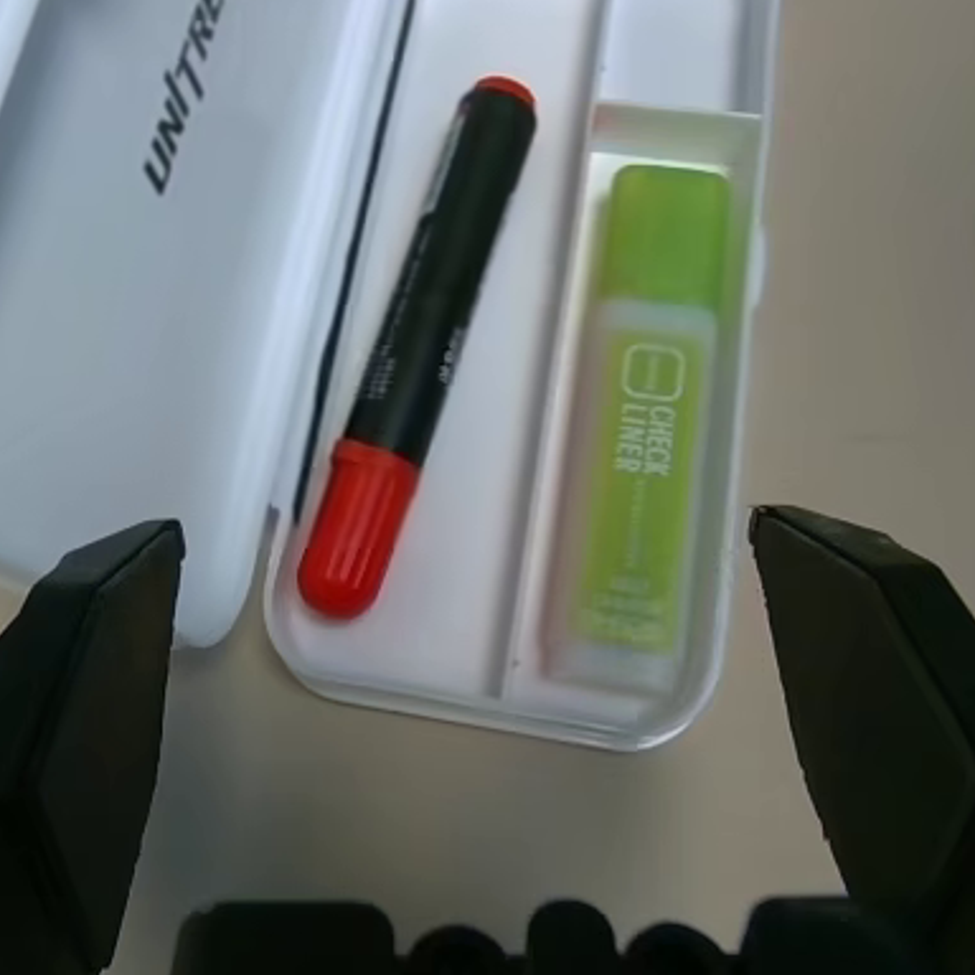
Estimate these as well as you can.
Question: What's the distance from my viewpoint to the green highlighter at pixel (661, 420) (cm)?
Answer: 20.0 cm

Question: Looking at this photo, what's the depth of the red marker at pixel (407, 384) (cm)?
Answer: 19.5 cm

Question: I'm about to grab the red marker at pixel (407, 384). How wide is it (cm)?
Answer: 1.6 cm

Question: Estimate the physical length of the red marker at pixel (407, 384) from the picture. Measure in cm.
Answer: 11.9 cm

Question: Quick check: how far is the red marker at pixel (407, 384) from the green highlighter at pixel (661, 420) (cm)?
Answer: 5.1 cm

